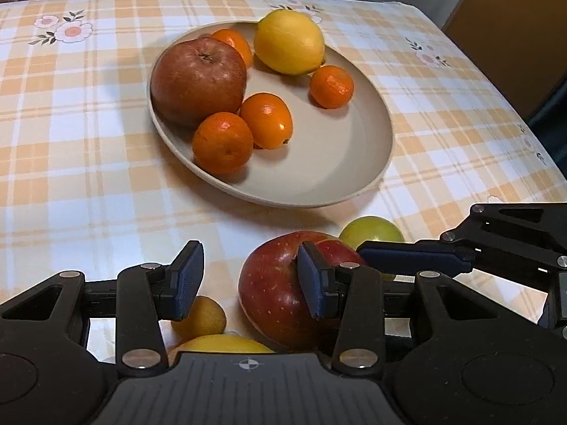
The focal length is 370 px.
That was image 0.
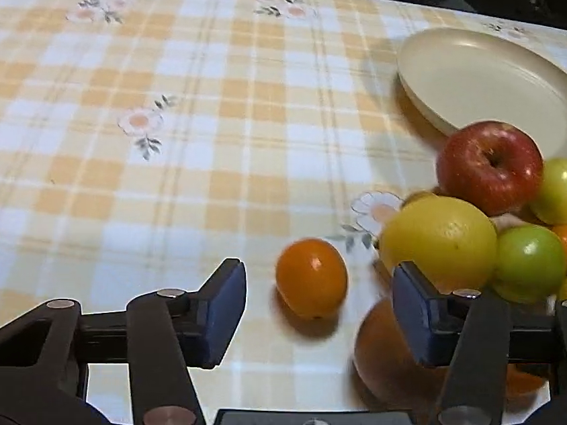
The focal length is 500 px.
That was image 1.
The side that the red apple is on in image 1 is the right.
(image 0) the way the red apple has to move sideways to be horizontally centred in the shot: right.
